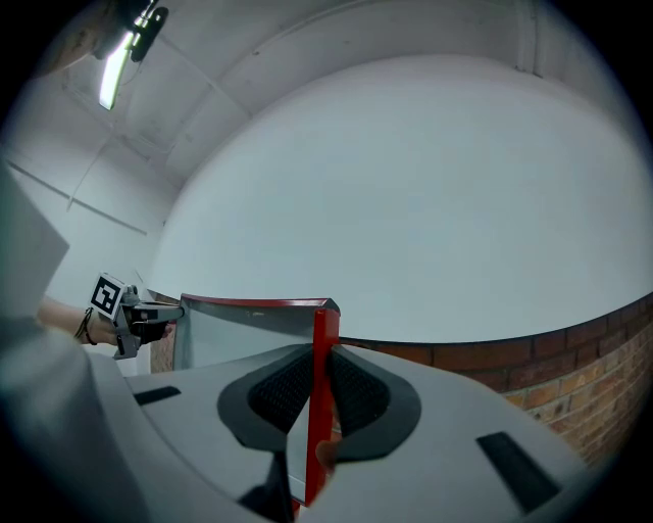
* **the spot at (347, 155) to the spot at (451, 204) depth separation:** 12 cm
* **the spot at (259, 143) to the spot at (327, 212) depth separation:** 31 cm
* **range delta the spot at (211, 190) minus the spot at (350, 182):** 41 cm
* **range to the spot at (315, 264):** 26 cm
* **distance from the spot at (347, 155) to the spot at (211, 190):** 80 cm
* **line length the spot at (259, 143) to the spot at (327, 212):** 66 cm
